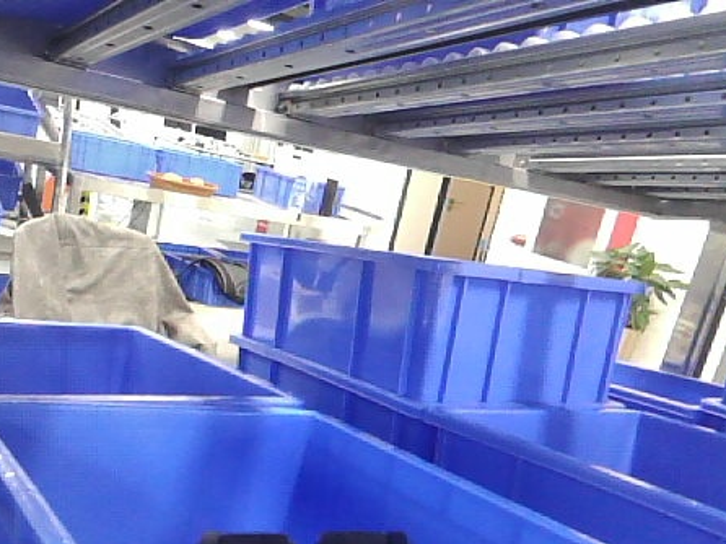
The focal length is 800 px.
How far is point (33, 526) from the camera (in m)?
0.367
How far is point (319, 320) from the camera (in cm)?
101.2
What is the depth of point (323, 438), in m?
0.704
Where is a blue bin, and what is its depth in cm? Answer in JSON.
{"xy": [87, 500], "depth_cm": 64.4}
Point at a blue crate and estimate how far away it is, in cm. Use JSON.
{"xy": [433, 329], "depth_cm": 83.4}
